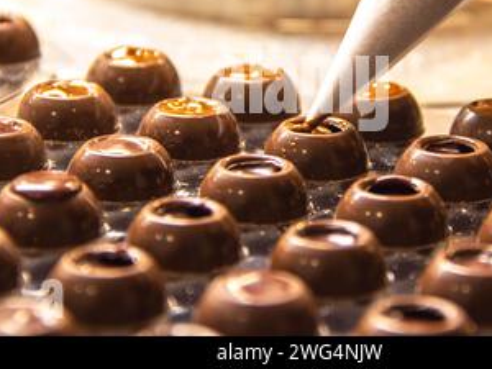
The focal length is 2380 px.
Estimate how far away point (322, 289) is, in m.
0.601
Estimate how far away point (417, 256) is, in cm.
63.8
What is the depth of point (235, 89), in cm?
75.3
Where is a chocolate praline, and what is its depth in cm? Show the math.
Location: (258, 305)
Edge pixels: (199, 302), (315, 309)
Apparent size = √((315 - 199)² + (309 - 302)²) = 116 px
Physical size ≈ 2.8 cm
Depth = focal length × physical size / apparent size = 2380 × 2.8 / 116 = 57.4 cm
